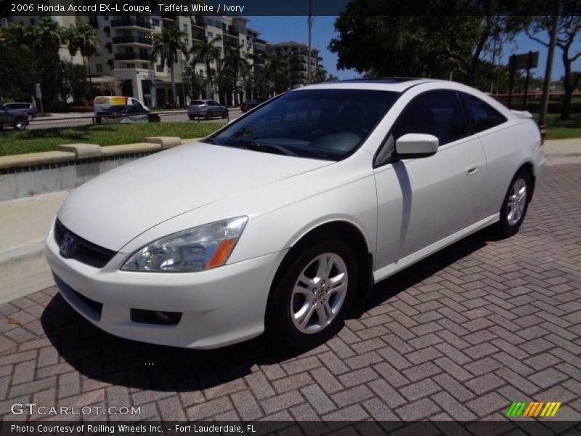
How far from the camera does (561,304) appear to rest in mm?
3475

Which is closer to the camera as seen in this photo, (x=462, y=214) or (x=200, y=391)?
(x=200, y=391)

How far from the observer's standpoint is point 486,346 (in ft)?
9.54

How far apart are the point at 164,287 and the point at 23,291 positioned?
216 centimetres

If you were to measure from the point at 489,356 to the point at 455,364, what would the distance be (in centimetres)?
25

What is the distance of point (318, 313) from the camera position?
2834 mm

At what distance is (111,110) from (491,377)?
2421cm

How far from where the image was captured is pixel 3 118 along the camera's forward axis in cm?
2348

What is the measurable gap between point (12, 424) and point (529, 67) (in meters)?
14.4

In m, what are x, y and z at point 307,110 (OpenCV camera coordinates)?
(0.14, -0.88, 3.69)

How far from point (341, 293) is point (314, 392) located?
694 mm

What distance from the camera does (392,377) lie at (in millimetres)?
2605

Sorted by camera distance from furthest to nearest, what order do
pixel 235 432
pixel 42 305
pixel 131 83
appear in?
pixel 131 83
pixel 42 305
pixel 235 432

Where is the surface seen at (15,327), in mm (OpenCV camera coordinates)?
(-1952, 776, 3182)

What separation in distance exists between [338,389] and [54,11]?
6588 cm

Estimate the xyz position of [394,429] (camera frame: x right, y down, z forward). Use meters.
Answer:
(0.52, 1.05, 2.22)

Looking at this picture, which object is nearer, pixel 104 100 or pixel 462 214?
pixel 462 214

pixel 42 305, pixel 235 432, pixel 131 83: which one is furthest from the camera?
pixel 131 83

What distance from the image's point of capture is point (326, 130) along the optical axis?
3369 millimetres

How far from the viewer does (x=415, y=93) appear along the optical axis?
354 centimetres

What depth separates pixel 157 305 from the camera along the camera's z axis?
2305 millimetres

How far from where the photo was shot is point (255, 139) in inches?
141
